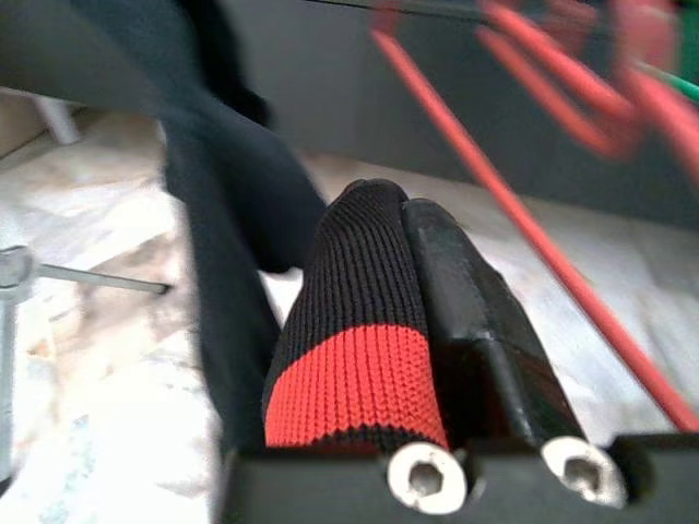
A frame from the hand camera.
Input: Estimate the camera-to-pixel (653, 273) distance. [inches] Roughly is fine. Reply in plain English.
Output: That's 41 inches.
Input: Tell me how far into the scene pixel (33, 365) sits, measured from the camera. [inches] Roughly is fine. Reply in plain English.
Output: Depth: 36 inches.
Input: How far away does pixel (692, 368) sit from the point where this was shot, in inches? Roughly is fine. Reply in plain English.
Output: That's 33 inches.
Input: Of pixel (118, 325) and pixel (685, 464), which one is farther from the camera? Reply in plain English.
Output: Pixel (118, 325) is the farther one.
